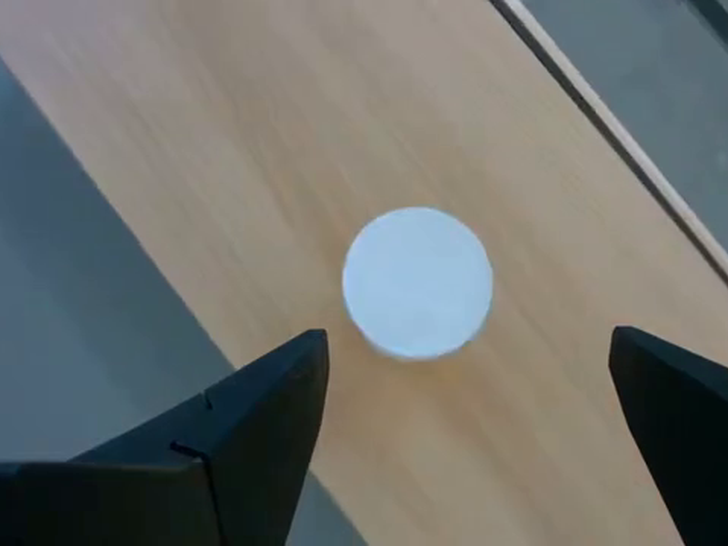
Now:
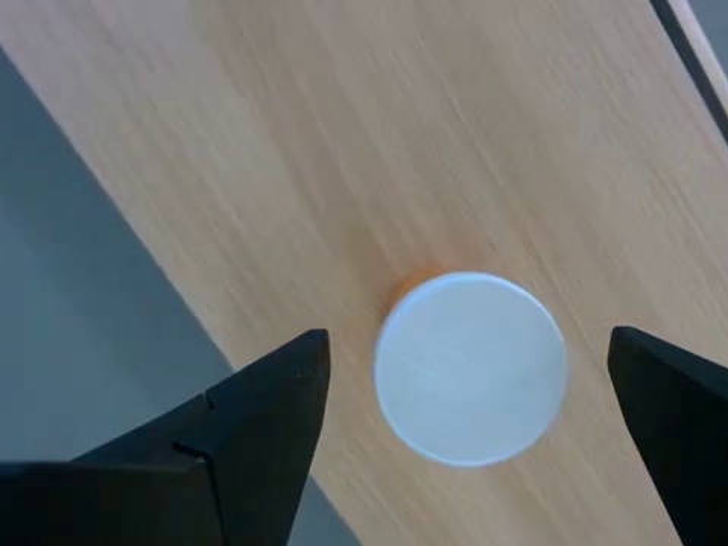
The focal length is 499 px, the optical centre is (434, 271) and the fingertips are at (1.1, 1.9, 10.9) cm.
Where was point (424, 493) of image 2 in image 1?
[418, 481]
